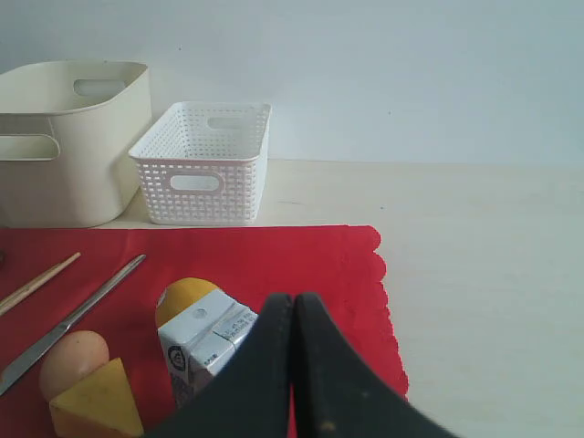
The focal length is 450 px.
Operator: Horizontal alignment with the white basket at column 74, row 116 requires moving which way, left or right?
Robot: Left
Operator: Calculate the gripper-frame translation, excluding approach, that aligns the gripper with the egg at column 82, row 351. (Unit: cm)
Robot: 14.4 cm left; 13.5 cm down
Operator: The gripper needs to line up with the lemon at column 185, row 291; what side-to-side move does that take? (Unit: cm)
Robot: 7.8 cm left
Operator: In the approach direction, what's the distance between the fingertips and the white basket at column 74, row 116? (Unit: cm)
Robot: 35.5 cm
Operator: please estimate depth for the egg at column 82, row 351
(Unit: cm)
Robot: 31.6 cm
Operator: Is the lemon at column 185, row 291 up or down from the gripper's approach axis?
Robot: Down
